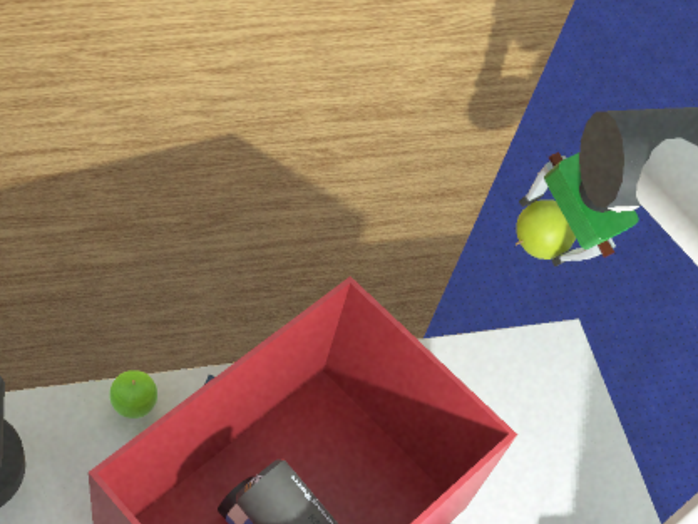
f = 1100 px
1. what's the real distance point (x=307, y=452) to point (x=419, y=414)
approx 0.5ft
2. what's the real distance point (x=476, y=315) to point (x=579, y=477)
approx 4.0ft
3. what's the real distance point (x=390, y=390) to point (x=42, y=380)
approx 3.1ft
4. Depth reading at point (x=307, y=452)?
The camera is 4.5ft from point (x=307, y=452).
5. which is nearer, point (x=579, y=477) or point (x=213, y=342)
Point (x=579, y=477) is closer to the camera.
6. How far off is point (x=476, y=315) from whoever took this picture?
Approximately 8.6ft.
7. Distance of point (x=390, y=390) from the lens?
Point (x=390, y=390) sits about 4.4ft away.
